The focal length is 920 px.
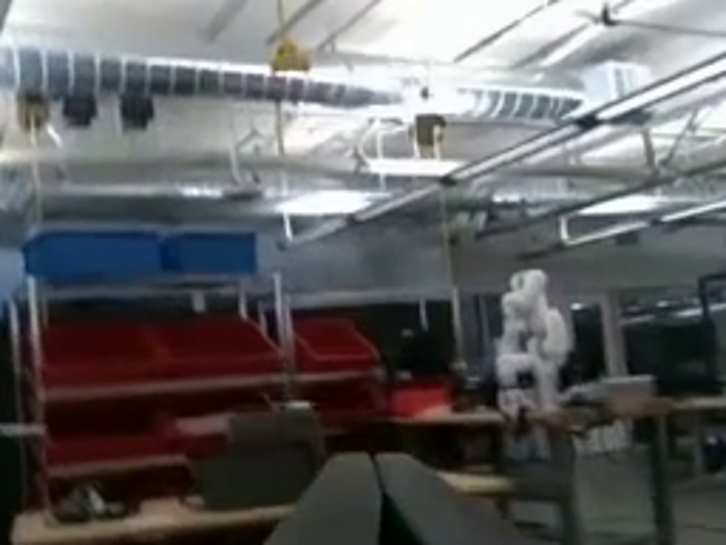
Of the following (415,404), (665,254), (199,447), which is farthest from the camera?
(665,254)

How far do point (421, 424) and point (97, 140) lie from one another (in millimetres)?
2352

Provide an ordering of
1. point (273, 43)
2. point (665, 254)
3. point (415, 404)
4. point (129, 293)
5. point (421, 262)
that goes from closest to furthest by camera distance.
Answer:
point (129, 293), point (415, 404), point (273, 43), point (421, 262), point (665, 254)

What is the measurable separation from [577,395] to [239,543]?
1605 mm

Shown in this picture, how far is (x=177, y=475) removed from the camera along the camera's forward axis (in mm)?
3503

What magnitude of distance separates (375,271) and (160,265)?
1.81 meters

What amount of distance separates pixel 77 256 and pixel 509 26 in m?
2.48

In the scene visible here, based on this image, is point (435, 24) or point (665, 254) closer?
point (435, 24)

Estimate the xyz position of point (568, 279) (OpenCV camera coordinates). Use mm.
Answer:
(1296, 57, 6002)

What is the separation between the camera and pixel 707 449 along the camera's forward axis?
7.01 m

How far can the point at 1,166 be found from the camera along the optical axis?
4678 mm

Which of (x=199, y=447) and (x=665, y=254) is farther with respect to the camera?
(x=665, y=254)

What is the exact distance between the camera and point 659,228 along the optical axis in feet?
20.58

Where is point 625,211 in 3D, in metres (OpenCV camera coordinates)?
(1.672, -0.380, 6.112)

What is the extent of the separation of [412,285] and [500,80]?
126.2 centimetres

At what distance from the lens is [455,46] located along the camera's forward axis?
498.7 cm

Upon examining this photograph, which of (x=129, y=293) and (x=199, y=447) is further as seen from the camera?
(x=129, y=293)

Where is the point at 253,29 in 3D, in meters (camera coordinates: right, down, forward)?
(-0.544, -1.175, 4.509)

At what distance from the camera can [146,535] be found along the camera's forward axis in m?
2.83

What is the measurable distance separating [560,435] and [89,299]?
2.08 meters

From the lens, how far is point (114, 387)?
357.3 centimetres

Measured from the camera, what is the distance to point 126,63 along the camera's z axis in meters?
4.21

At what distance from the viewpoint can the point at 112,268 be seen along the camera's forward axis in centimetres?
386.1
